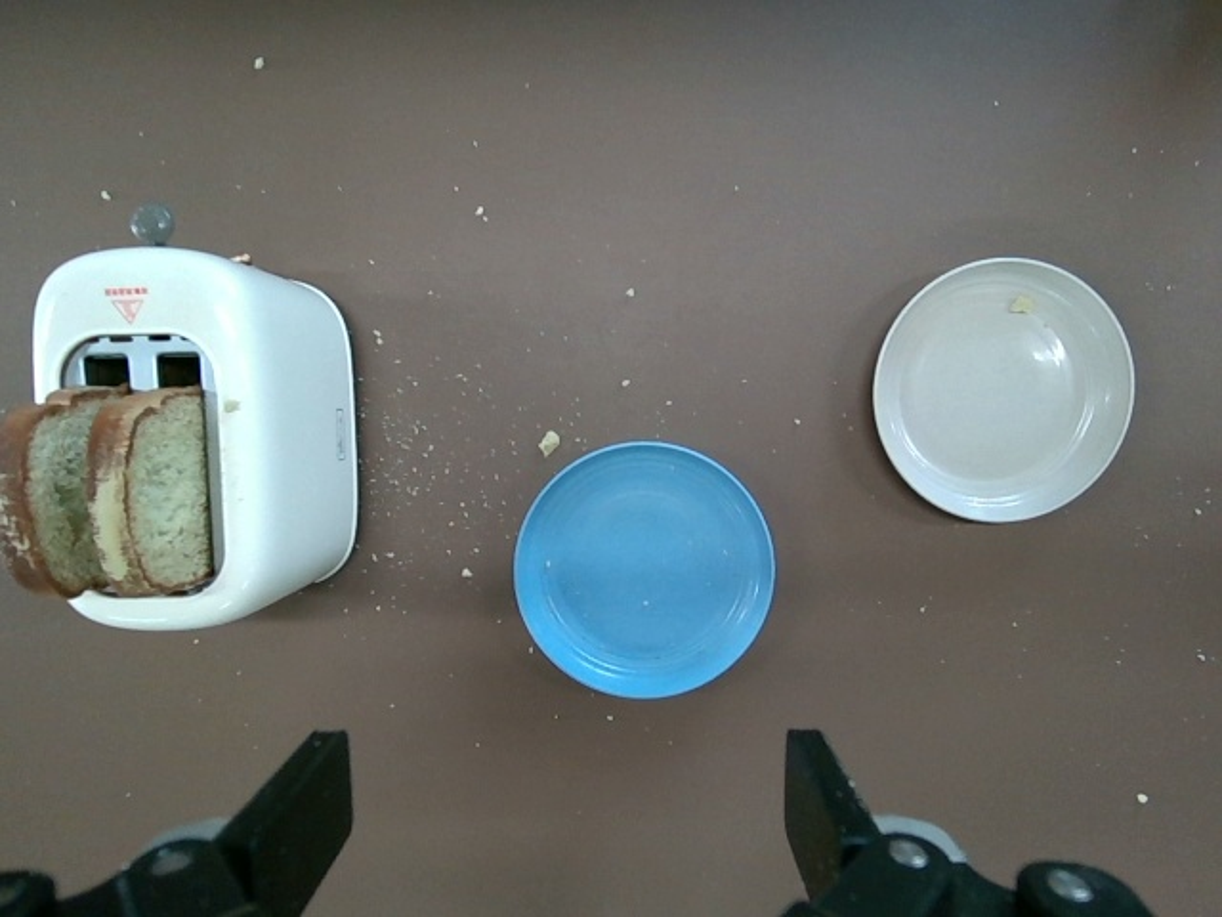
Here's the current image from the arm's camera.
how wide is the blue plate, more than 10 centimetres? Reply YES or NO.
YES
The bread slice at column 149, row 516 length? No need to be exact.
10 centimetres
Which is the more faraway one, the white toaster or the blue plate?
the blue plate
